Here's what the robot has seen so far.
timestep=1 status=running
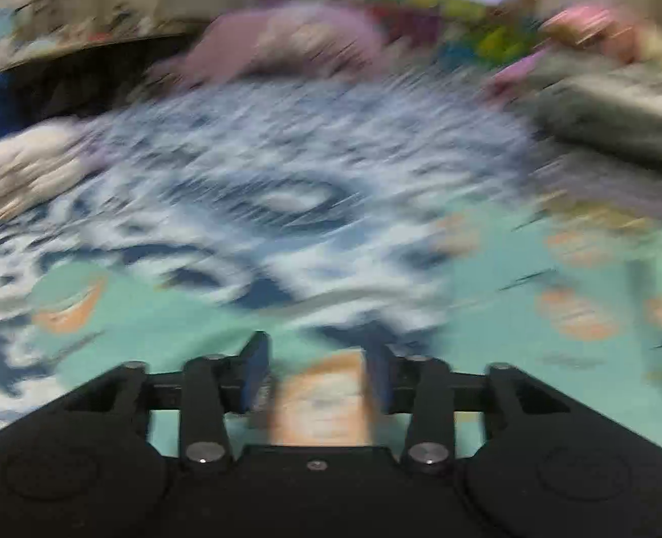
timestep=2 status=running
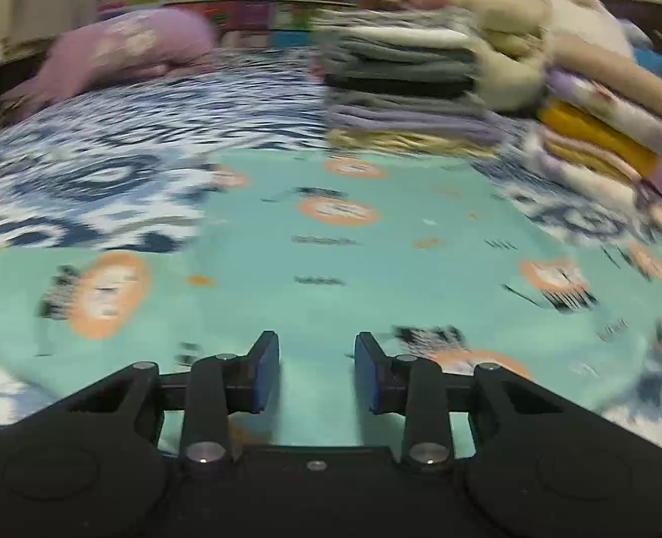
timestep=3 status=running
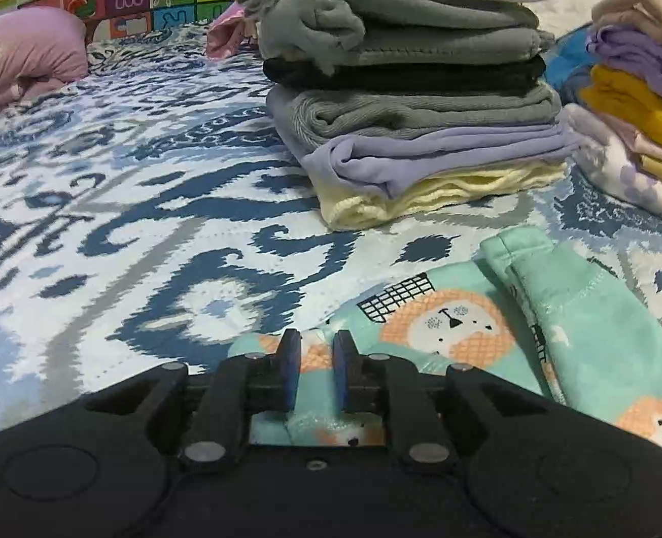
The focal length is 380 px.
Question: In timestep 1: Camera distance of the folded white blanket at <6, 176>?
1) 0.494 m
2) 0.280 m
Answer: 2

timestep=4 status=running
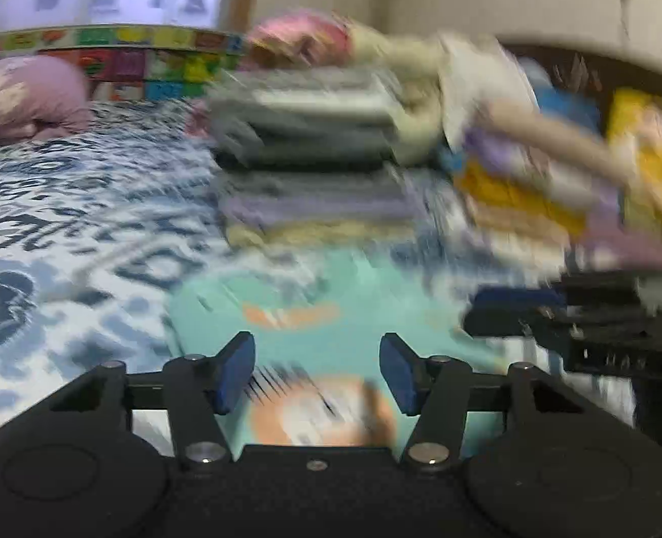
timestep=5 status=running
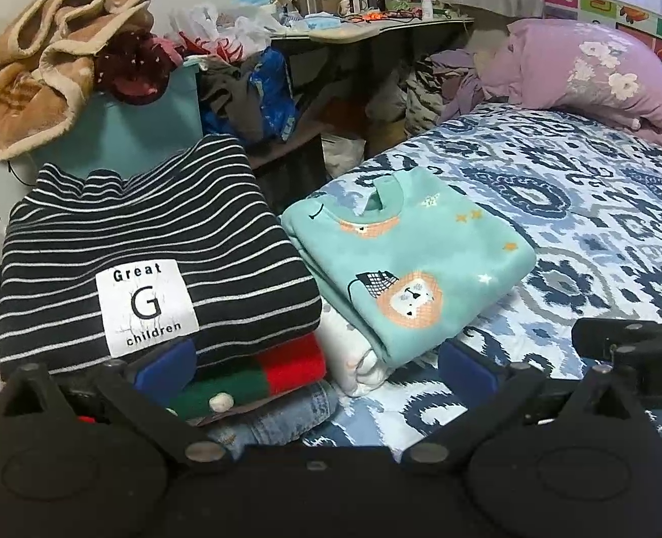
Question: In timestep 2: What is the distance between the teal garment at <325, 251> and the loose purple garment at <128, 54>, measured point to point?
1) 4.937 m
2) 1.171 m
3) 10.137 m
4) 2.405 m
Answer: 2

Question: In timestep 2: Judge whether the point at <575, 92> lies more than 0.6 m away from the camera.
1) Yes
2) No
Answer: 2

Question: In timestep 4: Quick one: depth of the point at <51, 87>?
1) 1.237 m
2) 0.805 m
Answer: 2

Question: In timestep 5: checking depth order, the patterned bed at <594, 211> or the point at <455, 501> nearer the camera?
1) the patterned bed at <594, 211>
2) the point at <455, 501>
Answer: 2

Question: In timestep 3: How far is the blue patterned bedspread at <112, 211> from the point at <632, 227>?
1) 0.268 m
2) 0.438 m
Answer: 2

